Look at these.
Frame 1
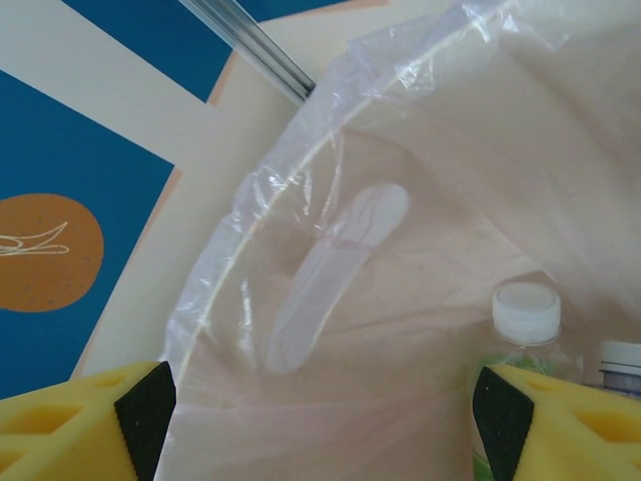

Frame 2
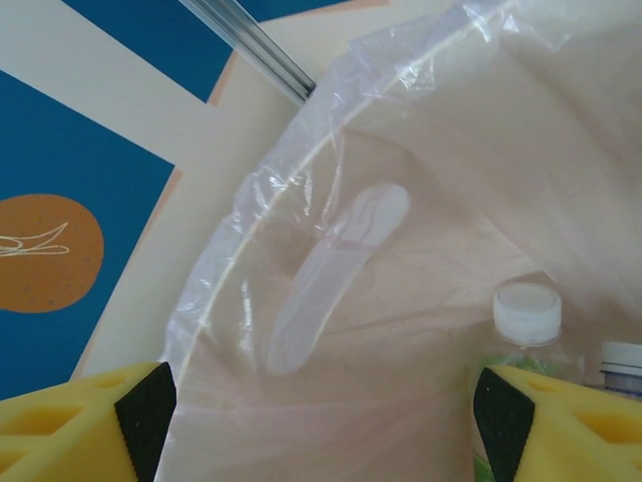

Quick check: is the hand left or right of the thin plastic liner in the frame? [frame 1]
left
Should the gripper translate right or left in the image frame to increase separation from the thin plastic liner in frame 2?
left
